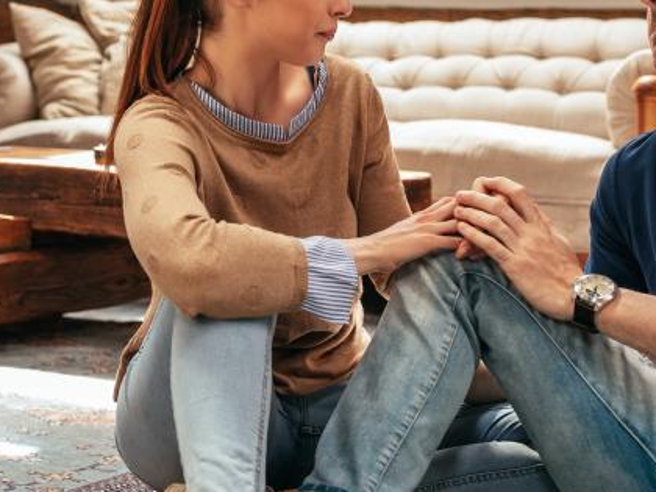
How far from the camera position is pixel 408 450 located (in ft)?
5.63

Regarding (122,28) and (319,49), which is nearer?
(319,49)

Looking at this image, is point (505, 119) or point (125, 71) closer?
point (125, 71)

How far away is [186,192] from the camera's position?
178 cm

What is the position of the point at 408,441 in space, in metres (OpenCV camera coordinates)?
(0.09, 0.23, 1.71)

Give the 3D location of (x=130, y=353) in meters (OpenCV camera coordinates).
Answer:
(-0.27, 0.15, 2.05)

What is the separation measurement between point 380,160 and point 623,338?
53 cm

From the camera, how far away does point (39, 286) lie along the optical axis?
384cm

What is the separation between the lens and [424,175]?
3833 millimetres

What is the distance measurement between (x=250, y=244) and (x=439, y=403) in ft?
0.96

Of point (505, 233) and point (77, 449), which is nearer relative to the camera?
point (505, 233)

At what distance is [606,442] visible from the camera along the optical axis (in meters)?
1.75

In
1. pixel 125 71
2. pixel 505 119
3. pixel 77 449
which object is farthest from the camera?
pixel 505 119

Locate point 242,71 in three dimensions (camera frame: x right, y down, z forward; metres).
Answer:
(-0.11, -0.23, 1.97)

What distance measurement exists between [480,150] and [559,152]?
28cm

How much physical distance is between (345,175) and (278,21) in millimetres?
241

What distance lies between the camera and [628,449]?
5.73 feet

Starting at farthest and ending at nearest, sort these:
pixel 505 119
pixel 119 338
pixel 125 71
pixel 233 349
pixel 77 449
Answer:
pixel 505 119 → pixel 119 338 → pixel 77 449 → pixel 125 71 → pixel 233 349

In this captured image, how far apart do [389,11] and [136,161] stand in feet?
15.0

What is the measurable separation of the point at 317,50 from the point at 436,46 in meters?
3.79

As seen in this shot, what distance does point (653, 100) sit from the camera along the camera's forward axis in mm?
4304

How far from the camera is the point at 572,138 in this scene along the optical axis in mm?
4733

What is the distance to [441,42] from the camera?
5.69 m
